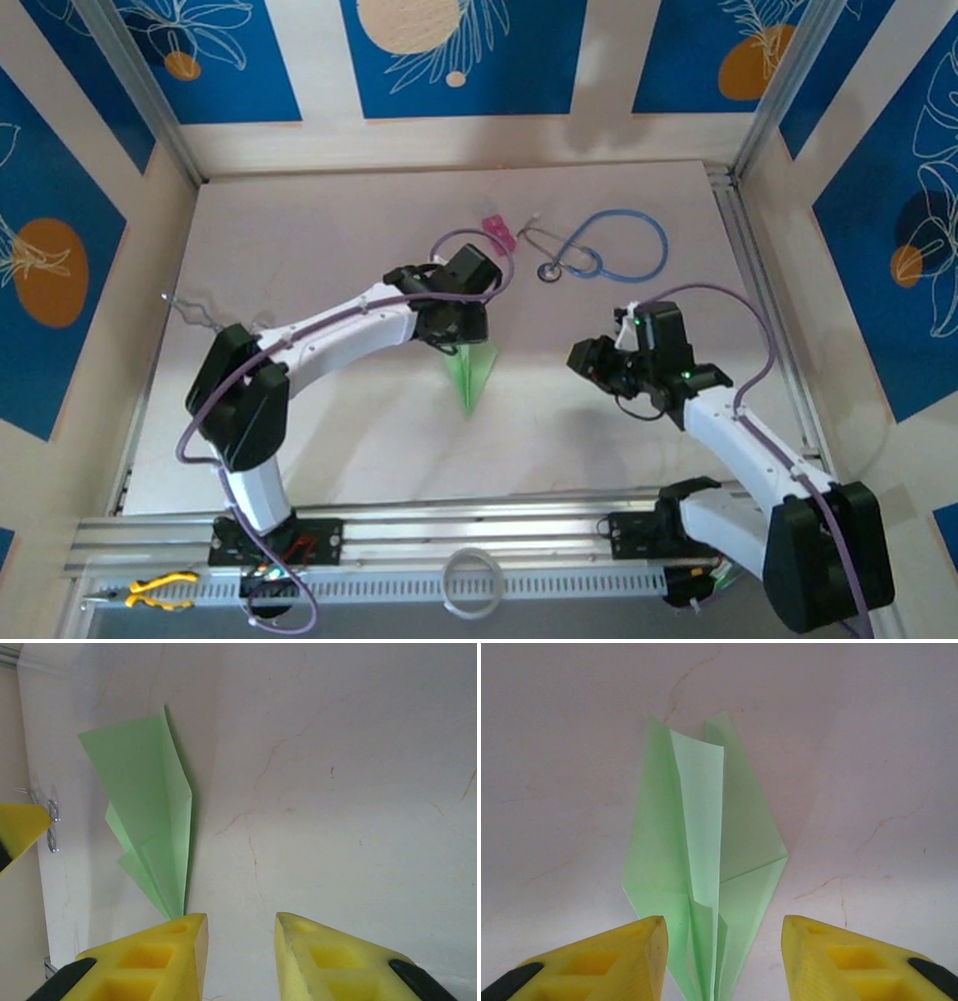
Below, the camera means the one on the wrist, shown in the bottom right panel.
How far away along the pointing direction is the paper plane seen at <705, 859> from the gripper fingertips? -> 3.6 inches
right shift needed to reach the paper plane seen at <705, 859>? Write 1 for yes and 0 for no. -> 0
